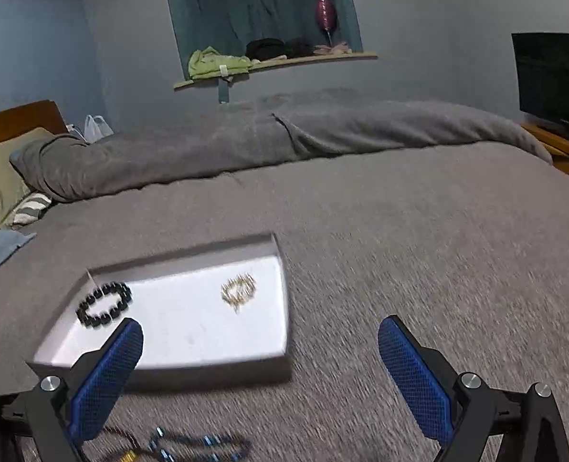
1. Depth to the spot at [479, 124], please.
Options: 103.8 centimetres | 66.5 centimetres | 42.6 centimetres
66.5 centimetres
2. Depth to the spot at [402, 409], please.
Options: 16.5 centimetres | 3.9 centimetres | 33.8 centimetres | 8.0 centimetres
16.5 centimetres
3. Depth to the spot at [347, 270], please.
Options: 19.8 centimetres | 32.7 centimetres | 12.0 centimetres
32.7 centimetres
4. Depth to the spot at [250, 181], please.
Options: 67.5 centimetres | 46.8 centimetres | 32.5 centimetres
67.5 centimetres
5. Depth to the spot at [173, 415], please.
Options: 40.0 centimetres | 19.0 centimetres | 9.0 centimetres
19.0 centimetres
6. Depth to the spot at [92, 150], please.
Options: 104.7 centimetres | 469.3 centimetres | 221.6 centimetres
104.7 centimetres
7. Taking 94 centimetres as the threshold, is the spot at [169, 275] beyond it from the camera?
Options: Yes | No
No
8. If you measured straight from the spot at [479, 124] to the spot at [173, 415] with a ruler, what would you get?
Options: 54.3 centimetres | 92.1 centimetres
92.1 centimetres
